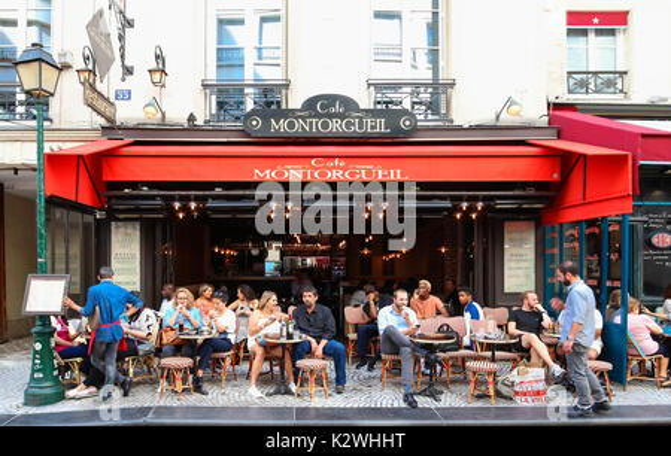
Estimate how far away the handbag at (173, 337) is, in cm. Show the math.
Endpoints: (159, 340), (184, 340)
Real size ~ 35.5 cm
Apparent size = 184 - 159 = 25 px
Focal length ~ 480 px
Depth = focal length * real size / apparent size = 480 * 35.5 / 25 = 681.6 cm
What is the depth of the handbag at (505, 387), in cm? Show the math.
Endpoints: (509, 370), (508, 399)
Real size ~ 38.3 cm
Apparent size = sqrt((509 - 508)**2 + (399 - 370)**2) = 29 px
Depth = focal length * real size / apparent size = 480 * 38.3 / 29 = 633.9 cm
